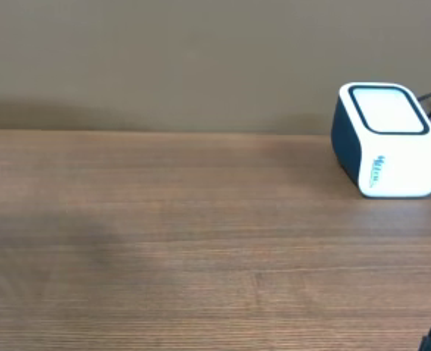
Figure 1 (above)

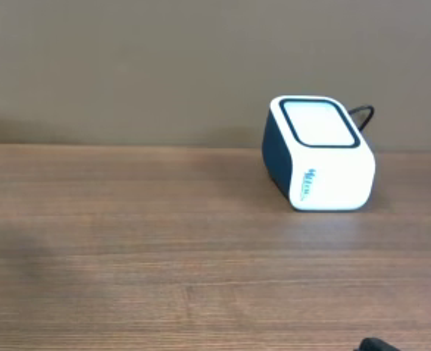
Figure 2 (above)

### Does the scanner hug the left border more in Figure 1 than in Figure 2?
No.

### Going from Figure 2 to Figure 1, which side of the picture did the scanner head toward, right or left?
Right.

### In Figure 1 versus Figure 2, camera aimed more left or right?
Left.

